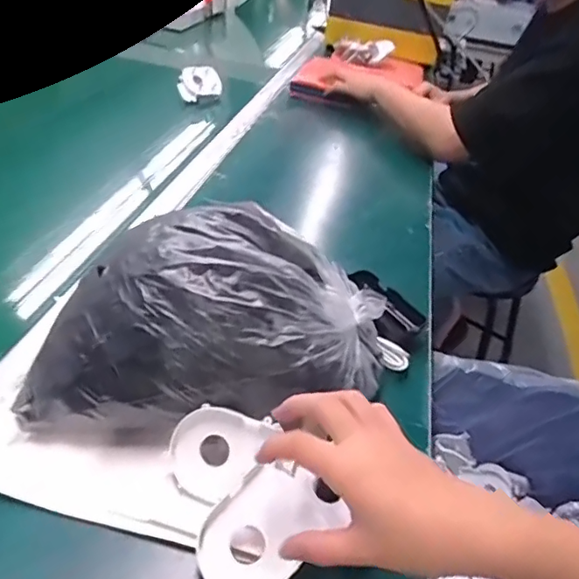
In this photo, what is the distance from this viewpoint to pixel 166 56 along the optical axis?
169.0 centimetres

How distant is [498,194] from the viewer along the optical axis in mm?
1297

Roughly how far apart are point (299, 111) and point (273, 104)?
10.2 centimetres

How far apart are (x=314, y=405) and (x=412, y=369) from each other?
0.220 meters

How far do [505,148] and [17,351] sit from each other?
1.134 m

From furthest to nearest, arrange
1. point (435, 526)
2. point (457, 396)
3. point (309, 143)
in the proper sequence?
point (309, 143), point (457, 396), point (435, 526)

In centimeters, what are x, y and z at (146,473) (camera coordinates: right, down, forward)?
(-10.8, 14.0, 40.6)

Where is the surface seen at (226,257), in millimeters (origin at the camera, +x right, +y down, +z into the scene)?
(-50, -25, 426)

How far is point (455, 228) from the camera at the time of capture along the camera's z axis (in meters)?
1.064

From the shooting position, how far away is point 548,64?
3.433ft

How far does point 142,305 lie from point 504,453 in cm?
71.8

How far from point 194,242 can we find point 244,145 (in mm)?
548

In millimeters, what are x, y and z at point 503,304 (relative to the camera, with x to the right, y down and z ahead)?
(539, 39, 1348)

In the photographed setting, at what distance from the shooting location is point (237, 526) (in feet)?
1.195

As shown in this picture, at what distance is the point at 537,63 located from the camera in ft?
3.563

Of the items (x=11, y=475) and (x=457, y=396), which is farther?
(x=457, y=396)

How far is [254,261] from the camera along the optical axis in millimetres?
426

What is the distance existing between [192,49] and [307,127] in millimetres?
748

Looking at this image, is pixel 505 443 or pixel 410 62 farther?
pixel 410 62

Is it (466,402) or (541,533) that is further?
(466,402)

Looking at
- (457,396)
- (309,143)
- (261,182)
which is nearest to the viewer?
(457,396)

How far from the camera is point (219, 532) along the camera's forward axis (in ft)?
1.183

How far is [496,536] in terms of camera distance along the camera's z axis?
28.1 cm
